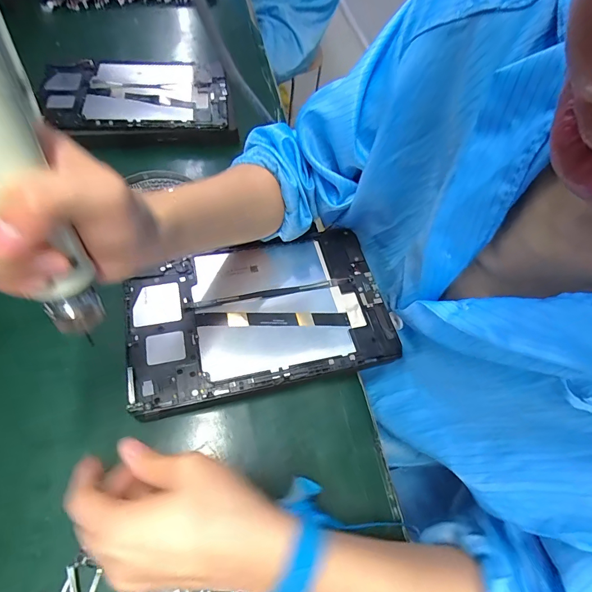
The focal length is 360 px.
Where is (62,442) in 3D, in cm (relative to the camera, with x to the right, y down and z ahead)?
(-19.0, 11.9, 29.7)

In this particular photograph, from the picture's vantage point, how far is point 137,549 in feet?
0.63

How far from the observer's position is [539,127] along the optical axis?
0.18m

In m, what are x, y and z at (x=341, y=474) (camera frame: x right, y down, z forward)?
(0.038, 0.149, 0.305)

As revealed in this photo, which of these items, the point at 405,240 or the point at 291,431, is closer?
the point at 291,431

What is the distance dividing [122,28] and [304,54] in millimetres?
561

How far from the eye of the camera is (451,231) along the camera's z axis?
23.8 cm

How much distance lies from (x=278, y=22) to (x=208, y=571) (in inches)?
47.01

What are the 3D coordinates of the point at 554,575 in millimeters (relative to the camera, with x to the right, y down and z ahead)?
(155, 168, 219)

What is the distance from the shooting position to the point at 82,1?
2.060 ft

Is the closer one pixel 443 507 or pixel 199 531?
pixel 199 531

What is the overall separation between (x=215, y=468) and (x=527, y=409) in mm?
206

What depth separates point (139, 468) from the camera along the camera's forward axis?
237mm

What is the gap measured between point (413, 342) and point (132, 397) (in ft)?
0.85

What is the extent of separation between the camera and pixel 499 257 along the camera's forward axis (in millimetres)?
229

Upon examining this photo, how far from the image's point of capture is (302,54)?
1.05 meters

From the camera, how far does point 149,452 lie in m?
0.24

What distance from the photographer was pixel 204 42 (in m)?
0.61

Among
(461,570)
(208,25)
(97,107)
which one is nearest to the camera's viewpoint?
(461,570)

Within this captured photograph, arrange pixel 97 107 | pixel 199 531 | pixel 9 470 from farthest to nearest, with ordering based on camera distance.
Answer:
1. pixel 97 107
2. pixel 9 470
3. pixel 199 531

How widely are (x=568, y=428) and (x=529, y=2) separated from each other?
0.24 meters

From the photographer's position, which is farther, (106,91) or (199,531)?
(106,91)

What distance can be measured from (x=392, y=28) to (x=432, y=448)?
312 millimetres
